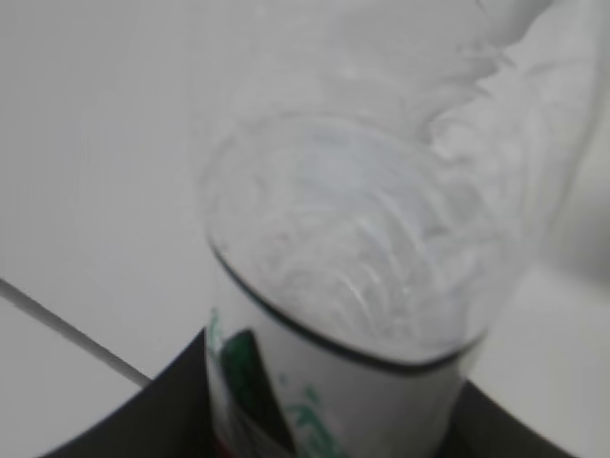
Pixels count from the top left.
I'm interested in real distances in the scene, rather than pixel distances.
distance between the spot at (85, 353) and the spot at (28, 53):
17.3 centimetres
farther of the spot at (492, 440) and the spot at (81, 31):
the spot at (81, 31)
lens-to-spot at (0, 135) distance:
23.1 centimetres
